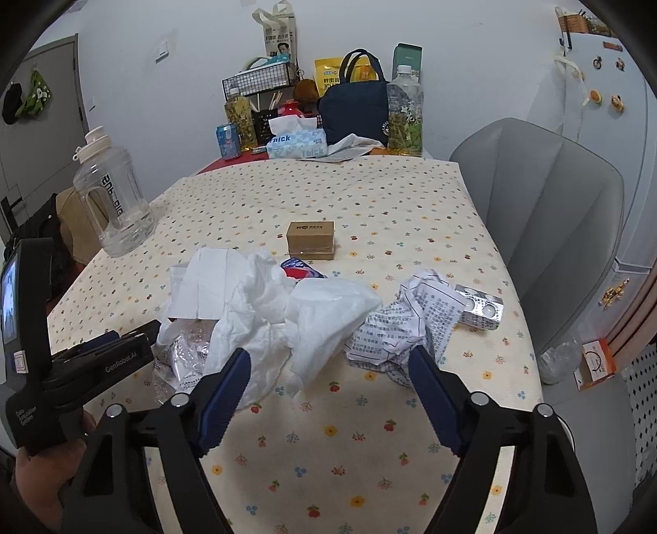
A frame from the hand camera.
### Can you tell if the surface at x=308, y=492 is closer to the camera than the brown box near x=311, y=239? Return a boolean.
true

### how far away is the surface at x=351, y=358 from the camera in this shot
15.1cm

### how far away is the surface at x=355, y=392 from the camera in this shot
15.6cm

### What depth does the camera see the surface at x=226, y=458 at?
12.4cm

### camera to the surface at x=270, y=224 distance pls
32.5cm

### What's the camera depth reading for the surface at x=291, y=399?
15.6cm

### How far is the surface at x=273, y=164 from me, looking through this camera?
51.4cm

